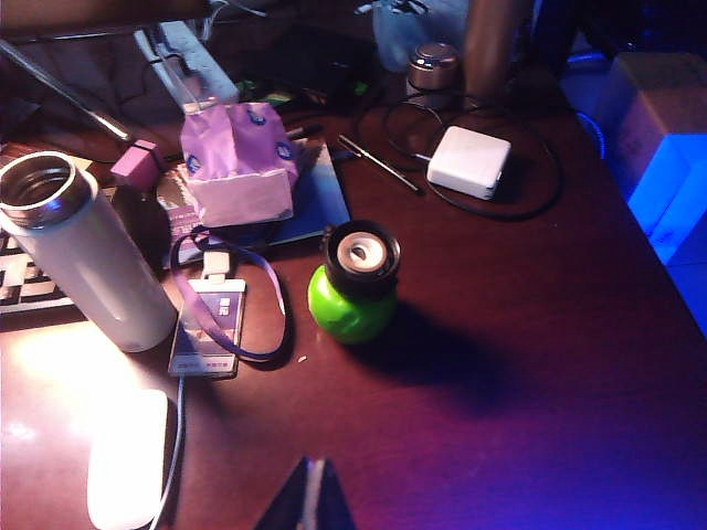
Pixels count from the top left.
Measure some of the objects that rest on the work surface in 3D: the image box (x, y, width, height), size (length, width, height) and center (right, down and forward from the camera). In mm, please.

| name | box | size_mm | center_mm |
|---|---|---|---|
| green bottle | [307, 220, 93, 124] | [79, 67, 115] | [2, 29, 444] |
| white power adapter | [426, 126, 84, 74] | [80, 79, 31] | [136, -117, 594] |

